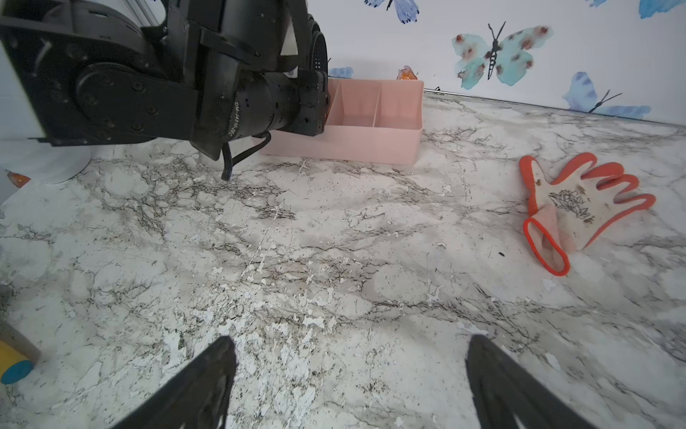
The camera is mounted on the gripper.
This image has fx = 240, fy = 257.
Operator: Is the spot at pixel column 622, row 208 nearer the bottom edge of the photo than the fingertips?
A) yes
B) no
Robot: B
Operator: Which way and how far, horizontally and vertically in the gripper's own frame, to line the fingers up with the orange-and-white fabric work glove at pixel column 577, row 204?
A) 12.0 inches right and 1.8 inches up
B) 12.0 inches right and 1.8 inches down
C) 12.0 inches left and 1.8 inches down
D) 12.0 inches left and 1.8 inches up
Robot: B
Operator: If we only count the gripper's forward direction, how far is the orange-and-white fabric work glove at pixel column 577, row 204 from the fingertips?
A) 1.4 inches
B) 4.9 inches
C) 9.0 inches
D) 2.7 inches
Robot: C
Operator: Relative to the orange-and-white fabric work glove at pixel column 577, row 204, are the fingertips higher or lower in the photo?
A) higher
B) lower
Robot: B
